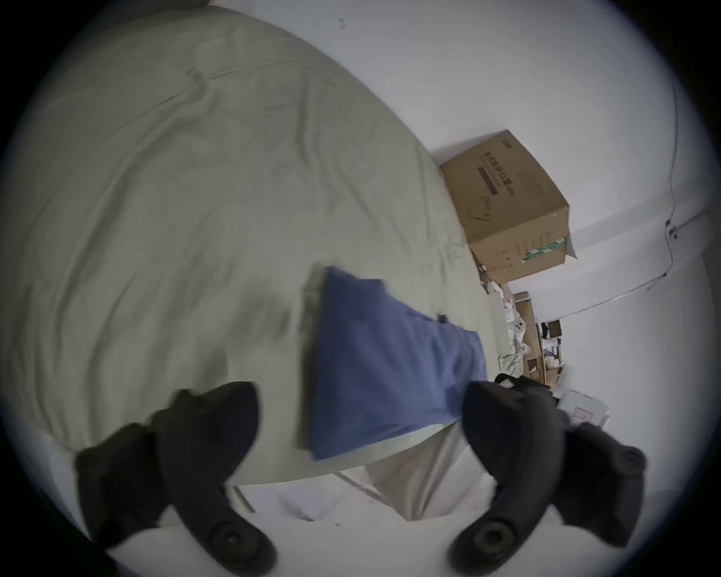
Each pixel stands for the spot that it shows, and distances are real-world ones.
- the point at (192,328) to the point at (389,162) straight line: 0.49 m
- far object the point at (440,212) vs the point at (407,281): The point at (440,212)
- depth reading for the point at (334,185): 0.25 m
- the point at (398,148) z distance from camera: 0.53 m
